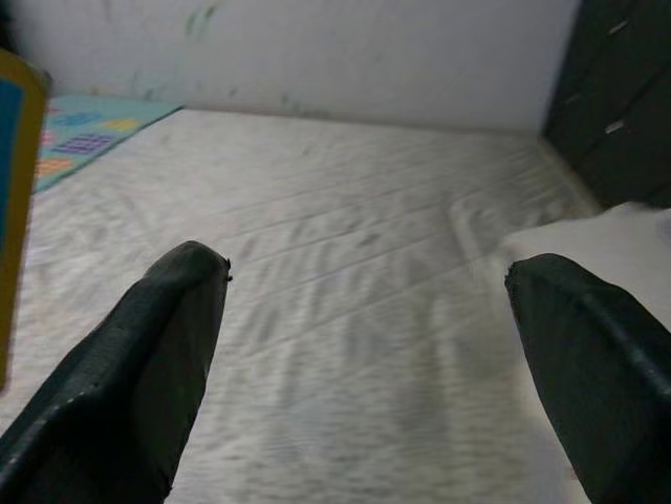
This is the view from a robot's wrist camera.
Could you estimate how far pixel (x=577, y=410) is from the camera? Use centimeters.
Depth: 7.6 centimeters.
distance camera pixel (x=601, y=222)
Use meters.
Somewhere near 0.622 meters.
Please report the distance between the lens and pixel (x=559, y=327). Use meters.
Looks like 0.080 meters.
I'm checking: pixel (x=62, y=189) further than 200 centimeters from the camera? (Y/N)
N.
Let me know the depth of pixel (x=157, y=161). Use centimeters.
110.9 centimeters from the camera.
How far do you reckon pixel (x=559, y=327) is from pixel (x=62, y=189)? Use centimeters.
110.8 centimeters
